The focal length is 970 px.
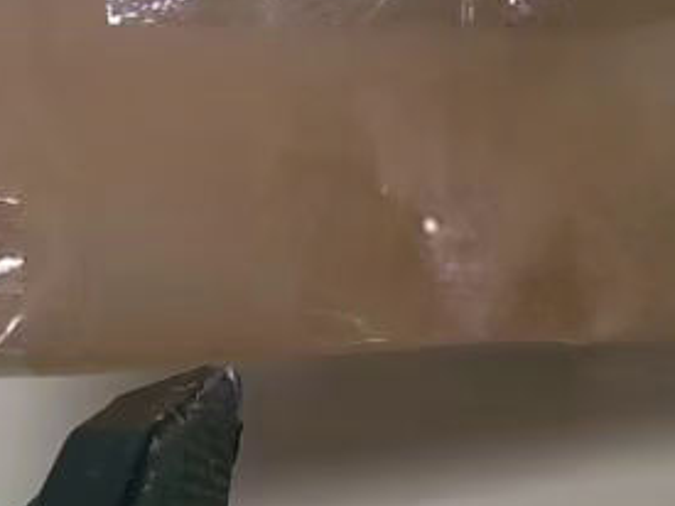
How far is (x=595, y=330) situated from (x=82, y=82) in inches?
4.66

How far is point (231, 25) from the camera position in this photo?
0.209 meters

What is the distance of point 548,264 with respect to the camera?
0.668ft

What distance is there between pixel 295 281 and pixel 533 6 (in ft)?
0.263

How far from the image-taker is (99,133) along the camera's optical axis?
0.204 meters

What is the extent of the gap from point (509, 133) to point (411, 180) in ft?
0.079

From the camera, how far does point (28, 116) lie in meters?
0.205

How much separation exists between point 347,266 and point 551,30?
0.228ft

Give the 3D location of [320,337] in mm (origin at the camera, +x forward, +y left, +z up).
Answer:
(197, 3, -17)

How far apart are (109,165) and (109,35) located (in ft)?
0.092

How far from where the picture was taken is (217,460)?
94 millimetres

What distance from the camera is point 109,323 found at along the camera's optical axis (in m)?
0.195

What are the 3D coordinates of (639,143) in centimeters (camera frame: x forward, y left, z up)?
(21.0, -6.7, 2.4)

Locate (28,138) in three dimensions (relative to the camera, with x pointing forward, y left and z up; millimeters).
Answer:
(204, 62, 23)

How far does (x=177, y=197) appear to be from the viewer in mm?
201

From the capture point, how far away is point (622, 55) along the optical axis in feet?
0.699

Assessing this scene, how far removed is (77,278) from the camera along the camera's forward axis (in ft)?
0.646

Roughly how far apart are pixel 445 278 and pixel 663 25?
7.7 centimetres
